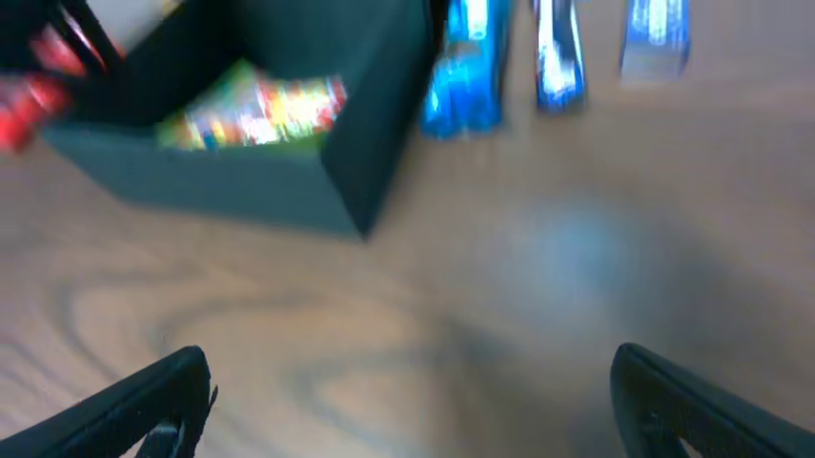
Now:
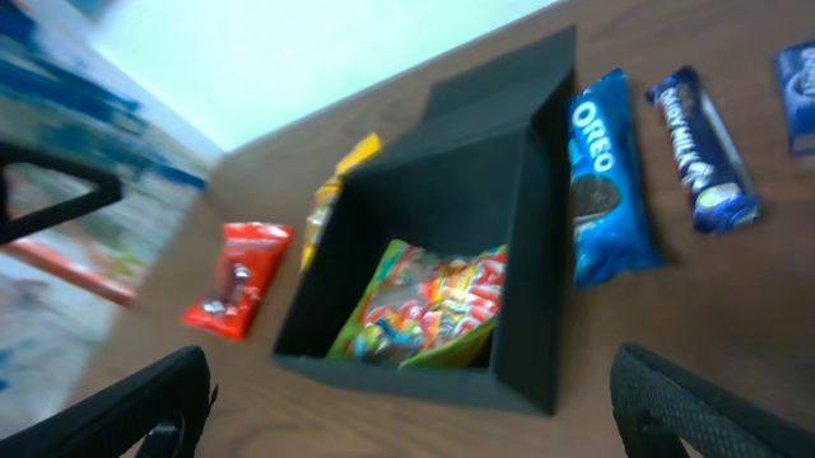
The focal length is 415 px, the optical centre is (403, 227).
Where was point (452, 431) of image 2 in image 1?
[258, 251]
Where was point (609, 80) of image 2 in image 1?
out of view
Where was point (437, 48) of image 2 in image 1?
out of view
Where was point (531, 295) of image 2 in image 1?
[376, 119]
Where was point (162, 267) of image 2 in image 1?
out of view
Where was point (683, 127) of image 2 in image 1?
[550, 21]
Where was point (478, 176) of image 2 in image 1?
[355, 21]
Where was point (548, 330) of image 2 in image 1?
[382, 166]
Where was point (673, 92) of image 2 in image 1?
out of view
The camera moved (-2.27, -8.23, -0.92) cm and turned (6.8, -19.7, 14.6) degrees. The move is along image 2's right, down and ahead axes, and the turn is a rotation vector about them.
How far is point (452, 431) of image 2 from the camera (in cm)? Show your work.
Same point in image 1: (258, 251)
Lens distortion: small
Corrected for the turn = (258, 251) rotated by (-6.8, 19.7, -14.6) degrees = (420, 315)
Parallax in y = 315 − 431 = -116 px
Pixels from centre = 315 − 227 = 88 px
Depth = (focal length × move down − pixels from centre × move ahead) / parallax = (415 × (-8.23) − 88 × (-0.92)) / (-116) = (-3415.45 − (-80.96)) / (-116) = -3334.49 / (-116) = 28.7 cm
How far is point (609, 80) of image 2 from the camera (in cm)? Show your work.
Same point in image 1: out of view, so can't triangulate
Depth by eye ≈ 33.4 cm
